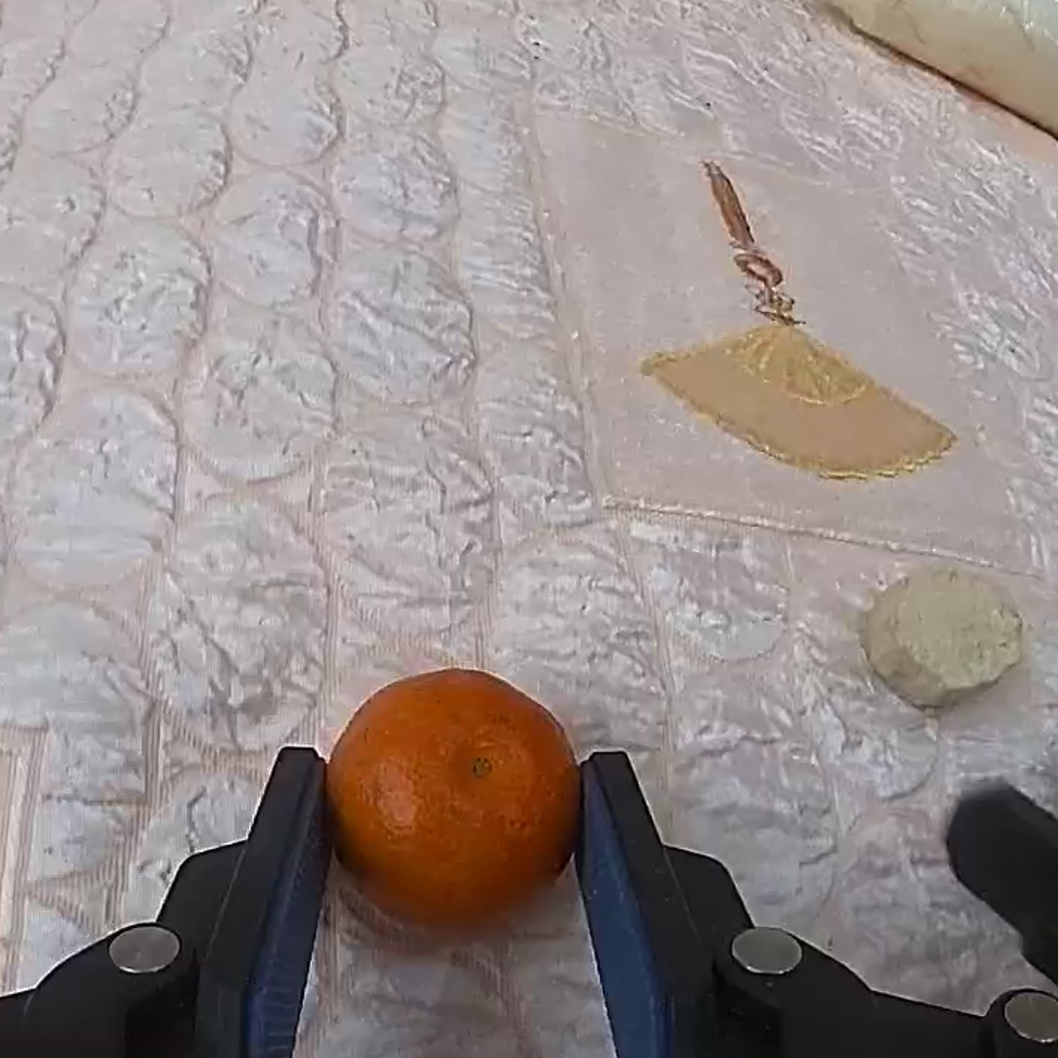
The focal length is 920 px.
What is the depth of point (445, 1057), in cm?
11.3
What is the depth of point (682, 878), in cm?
9.1
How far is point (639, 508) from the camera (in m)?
0.165
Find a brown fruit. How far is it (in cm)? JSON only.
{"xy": [446, 776], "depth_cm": 10.5}
